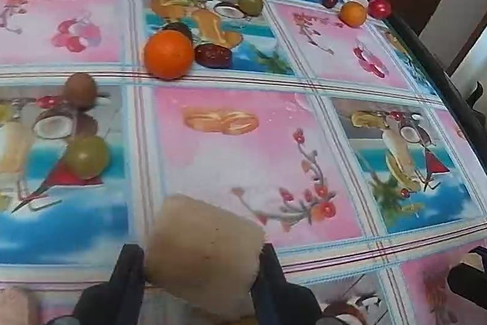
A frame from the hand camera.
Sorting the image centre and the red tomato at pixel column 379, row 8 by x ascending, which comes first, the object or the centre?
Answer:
The centre
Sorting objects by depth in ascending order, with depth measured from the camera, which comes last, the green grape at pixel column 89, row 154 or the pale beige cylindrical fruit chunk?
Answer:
The green grape
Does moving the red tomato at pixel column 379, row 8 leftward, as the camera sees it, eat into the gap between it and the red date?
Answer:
Yes
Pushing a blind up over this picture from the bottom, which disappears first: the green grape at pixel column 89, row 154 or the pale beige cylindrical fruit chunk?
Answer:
The pale beige cylindrical fruit chunk
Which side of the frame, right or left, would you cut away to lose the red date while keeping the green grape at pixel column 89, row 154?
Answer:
Right
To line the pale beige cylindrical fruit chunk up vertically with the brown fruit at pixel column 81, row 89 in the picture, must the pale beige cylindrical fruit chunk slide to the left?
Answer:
Yes
